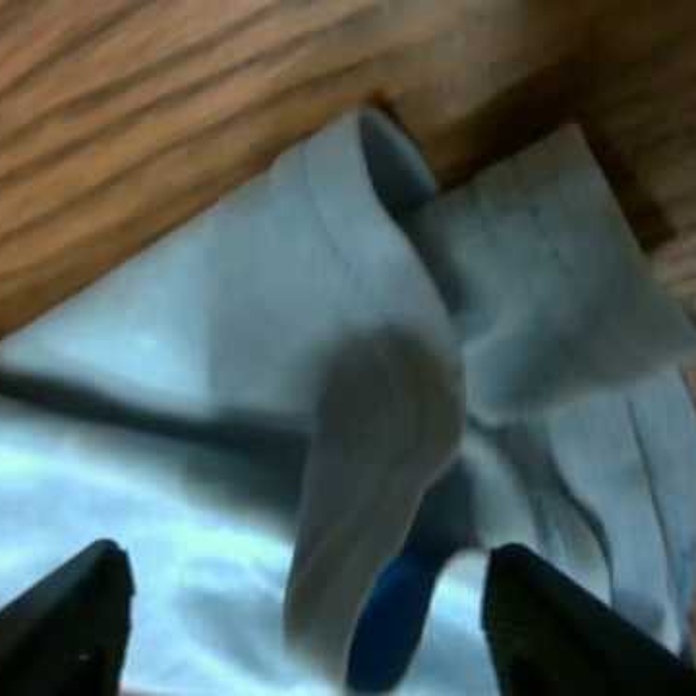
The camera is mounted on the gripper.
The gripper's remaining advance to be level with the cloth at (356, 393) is 26 millimetres.
